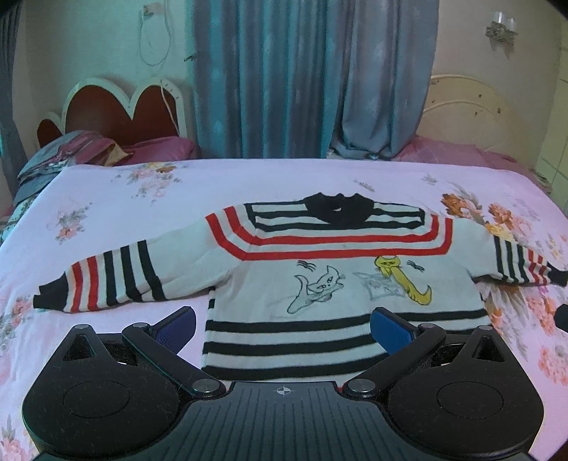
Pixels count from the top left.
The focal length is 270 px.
Checking: how far is point column 92, row 299 from point column 478, row 157 (meters)? Return JSON. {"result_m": 2.26}
Could you check which is nearer to the camera, point column 478, row 157 or point column 92, row 299? Return JSON. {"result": "point column 92, row 299"}
Judge whether point column 285, row 358 lies more than 0.2 m away from the camera. Return JSON. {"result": true}
So how far away from us is point column 227, row 81 in this picture (meters)? Return JSON. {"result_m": 1.36}
If I'm looking through this camera, how far away is point column 257, row 18 (meters)? Return JSON. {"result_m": 1.12}
Of point column 366, row 120 and point column 273, row 43, which is a longer way from the camera? Return JSON. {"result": "point column 366, row 120"}
